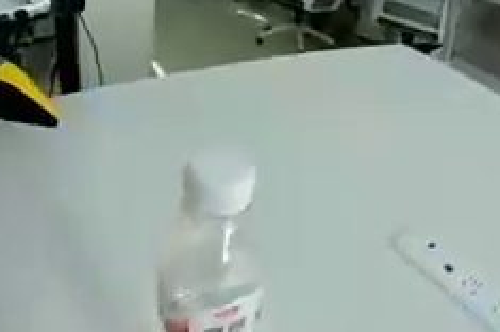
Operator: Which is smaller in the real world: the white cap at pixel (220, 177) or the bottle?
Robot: white cap
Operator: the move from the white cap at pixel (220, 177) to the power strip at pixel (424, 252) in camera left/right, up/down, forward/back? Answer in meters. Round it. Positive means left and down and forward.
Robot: -0.20, 0.07, 0.22
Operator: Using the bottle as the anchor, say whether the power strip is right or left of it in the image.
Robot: right
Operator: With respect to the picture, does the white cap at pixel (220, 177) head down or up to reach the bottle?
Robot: down
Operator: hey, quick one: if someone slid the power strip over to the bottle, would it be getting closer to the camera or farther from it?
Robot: closer
